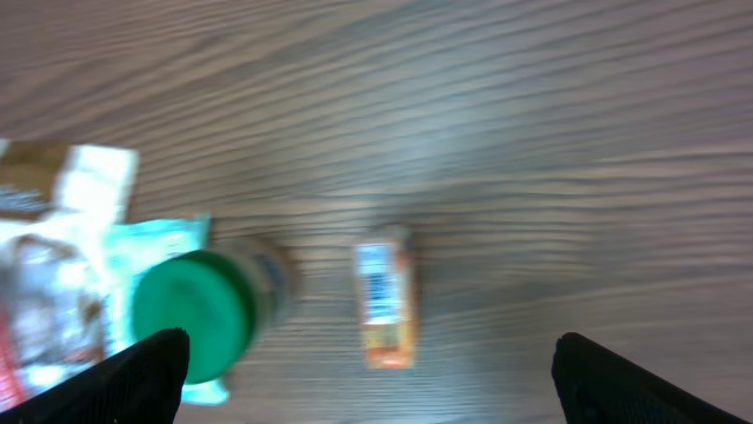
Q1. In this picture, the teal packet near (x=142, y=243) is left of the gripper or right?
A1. Left.

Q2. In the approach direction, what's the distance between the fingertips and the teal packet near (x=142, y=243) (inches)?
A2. Around 6.3 in.

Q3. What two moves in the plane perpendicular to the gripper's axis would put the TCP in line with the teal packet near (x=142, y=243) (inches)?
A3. Left: 6.4 in and down: 2.4 in.

